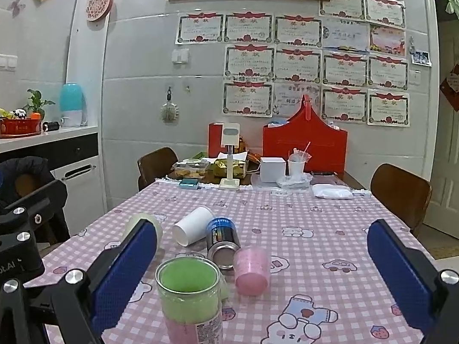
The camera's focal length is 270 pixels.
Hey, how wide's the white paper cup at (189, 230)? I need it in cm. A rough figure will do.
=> 6
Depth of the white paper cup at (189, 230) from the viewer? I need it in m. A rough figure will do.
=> 0.52
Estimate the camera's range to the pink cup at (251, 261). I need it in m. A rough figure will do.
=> 0.41
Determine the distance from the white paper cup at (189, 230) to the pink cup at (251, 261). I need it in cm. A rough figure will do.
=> 18
